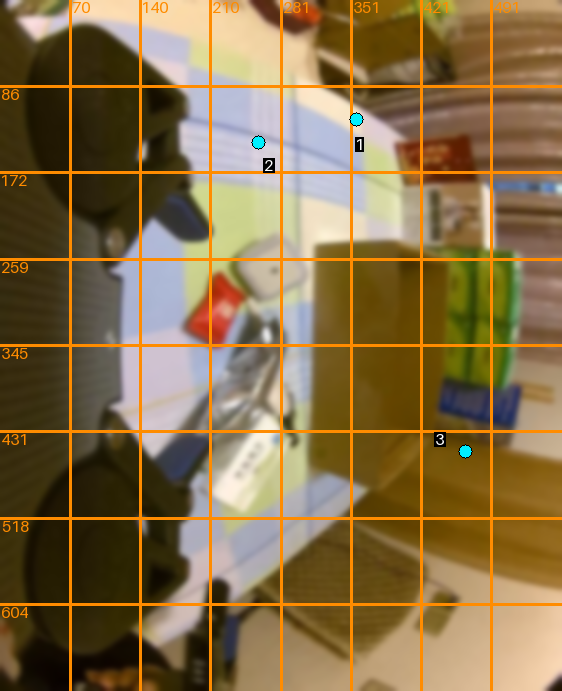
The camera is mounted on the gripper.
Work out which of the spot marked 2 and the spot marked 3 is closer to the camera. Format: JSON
{"result": "spot marked 2"}
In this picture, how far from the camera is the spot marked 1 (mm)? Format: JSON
{"result_mm": 466}
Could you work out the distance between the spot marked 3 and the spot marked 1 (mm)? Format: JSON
{"result_mm": 829}
